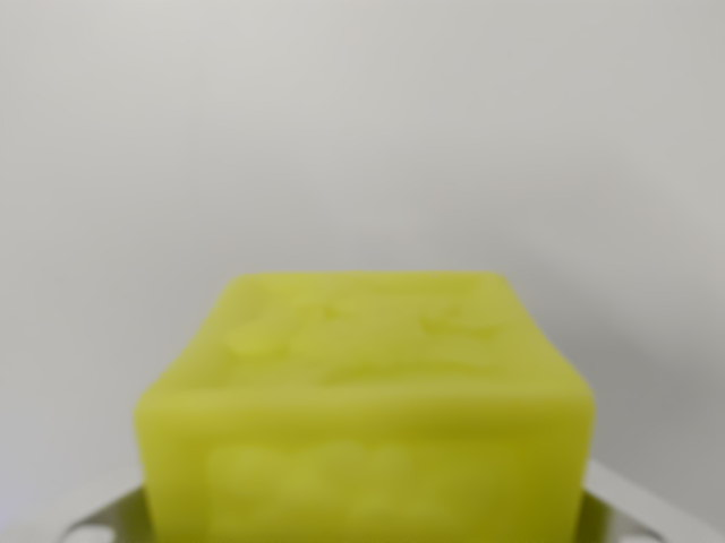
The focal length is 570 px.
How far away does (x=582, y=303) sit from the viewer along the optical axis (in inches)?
10.24

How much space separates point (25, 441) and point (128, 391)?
0.059 metres

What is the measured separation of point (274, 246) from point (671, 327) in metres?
0.183

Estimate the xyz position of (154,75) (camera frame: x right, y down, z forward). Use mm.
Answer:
(-88, -80, 233)

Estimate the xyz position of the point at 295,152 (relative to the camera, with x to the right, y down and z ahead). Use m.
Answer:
(-0.032, -0.051, 0.242)

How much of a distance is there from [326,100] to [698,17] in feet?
0.493

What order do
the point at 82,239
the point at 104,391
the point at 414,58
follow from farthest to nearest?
the point at 104,391
the point at 82,239
the point at 414,58

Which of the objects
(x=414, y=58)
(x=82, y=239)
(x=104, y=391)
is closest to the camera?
(x=414, y=58)

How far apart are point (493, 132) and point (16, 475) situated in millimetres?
279

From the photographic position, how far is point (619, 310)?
26.1cm

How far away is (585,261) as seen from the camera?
0.836 ft

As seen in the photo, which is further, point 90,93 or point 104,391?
point 104,391

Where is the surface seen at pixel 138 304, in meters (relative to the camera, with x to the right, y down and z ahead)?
(-0.105, 0.014, 0.260)

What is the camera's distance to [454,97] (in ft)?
0.773

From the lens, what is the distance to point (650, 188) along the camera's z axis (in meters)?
0.246

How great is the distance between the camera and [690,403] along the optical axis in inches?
10.80

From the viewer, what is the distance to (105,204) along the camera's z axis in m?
0.248

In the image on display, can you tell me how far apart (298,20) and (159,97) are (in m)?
0.065

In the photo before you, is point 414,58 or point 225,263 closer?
point 414,58

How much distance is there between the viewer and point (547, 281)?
0.844ft

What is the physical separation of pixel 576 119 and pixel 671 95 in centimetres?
3.9

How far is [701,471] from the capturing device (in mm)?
285
